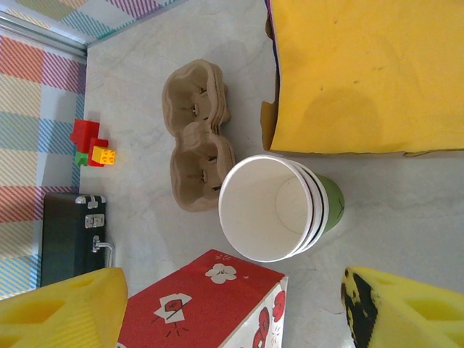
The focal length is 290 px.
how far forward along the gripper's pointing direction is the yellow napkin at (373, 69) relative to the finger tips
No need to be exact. Still 9 in.
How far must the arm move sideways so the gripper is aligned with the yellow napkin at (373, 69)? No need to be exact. 6 in to the right.
